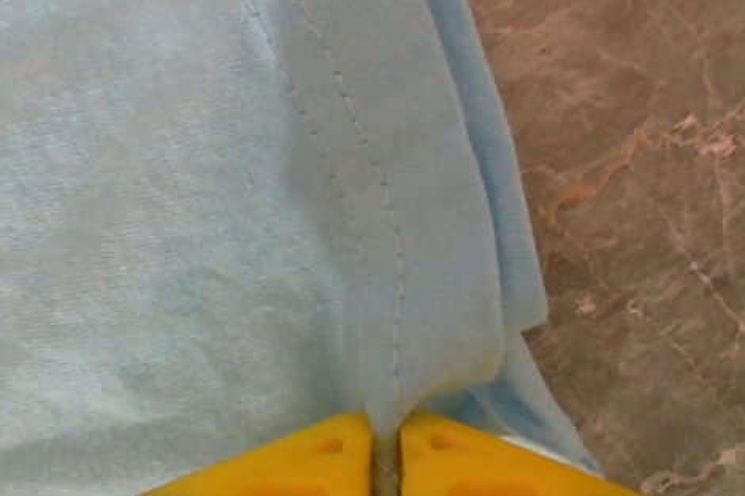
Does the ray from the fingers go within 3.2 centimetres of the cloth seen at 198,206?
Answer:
No
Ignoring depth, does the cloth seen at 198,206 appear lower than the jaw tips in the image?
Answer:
No
